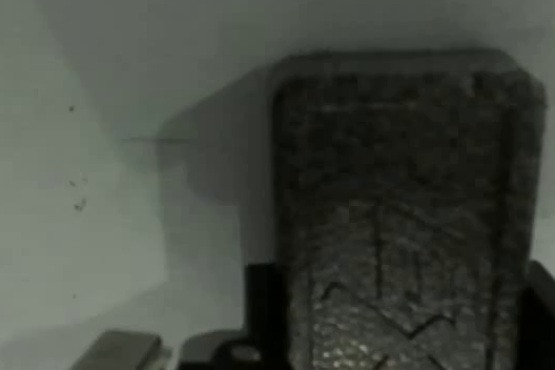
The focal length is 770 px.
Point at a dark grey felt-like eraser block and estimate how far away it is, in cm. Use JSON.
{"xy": [407, 129], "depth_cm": 13.6}
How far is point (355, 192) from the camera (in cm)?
13.9
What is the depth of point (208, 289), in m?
0.181
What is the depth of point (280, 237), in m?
0.145
